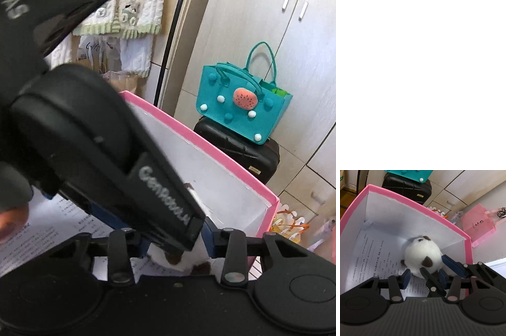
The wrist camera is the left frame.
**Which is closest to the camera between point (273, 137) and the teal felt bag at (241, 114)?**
the teal felt bag at (241, 114)

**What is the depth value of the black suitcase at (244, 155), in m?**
~0.659m

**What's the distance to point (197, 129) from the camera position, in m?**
~0.718m

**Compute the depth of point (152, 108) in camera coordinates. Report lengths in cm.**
~20.6cm

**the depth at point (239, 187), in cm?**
~16.9cm

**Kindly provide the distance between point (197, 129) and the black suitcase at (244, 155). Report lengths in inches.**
~7.8in

